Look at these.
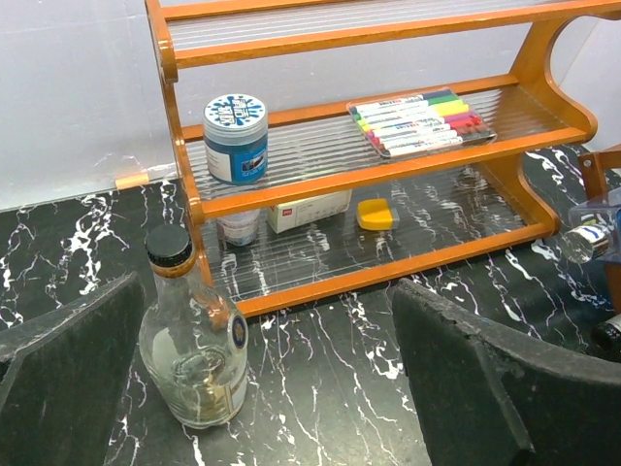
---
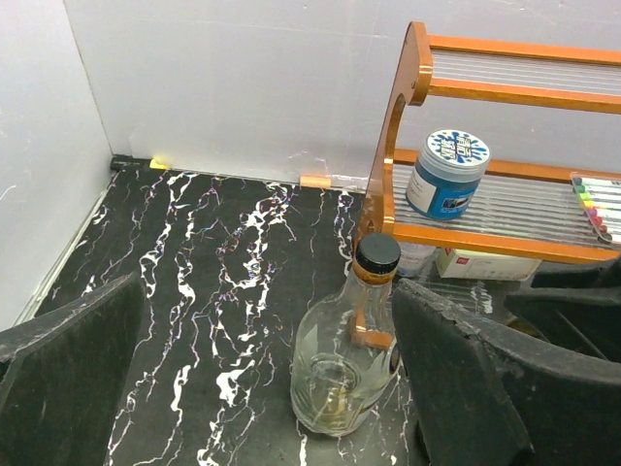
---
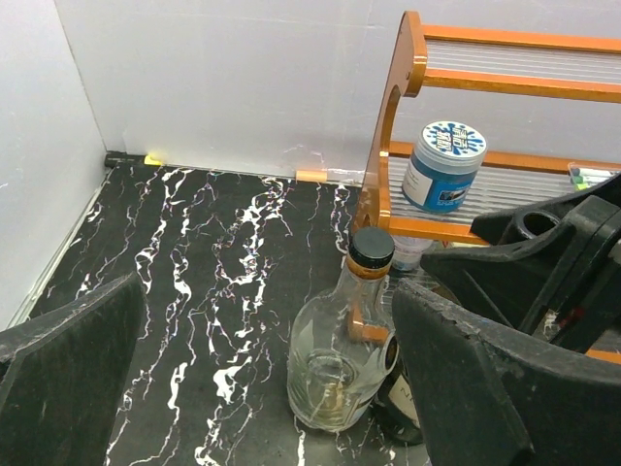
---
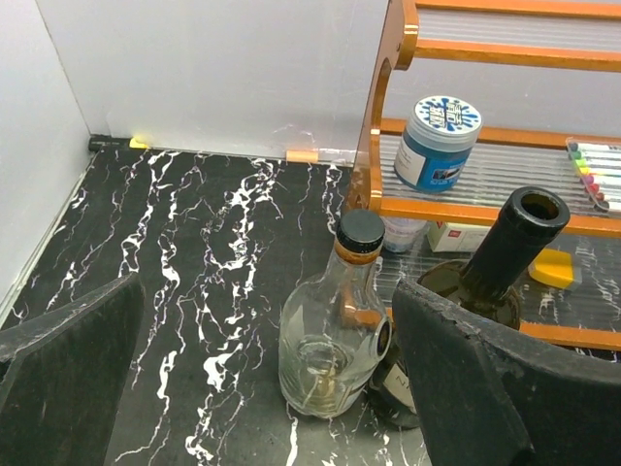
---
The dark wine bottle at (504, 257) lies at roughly 10 inches from the camera.
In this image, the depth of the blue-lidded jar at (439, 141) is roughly 15 inches.
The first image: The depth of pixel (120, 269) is 21 inches.
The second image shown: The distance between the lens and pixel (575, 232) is 18 inches.
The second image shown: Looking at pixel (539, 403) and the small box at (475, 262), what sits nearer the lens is pixel (539, 403).
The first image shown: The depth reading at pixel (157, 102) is 23 inches.
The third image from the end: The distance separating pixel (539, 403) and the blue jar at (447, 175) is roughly 14 inches.
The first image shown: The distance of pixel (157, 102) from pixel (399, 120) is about 13 inches.
